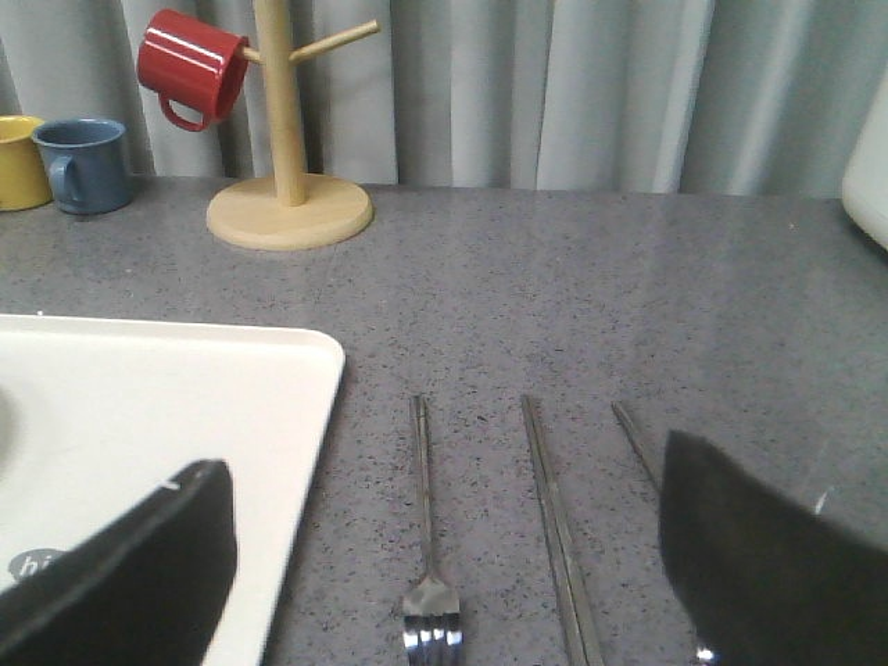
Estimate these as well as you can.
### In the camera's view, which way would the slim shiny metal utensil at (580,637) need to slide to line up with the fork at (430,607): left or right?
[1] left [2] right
[1] left

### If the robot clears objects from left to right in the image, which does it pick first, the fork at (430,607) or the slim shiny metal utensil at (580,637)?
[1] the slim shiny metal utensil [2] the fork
[2] the fork

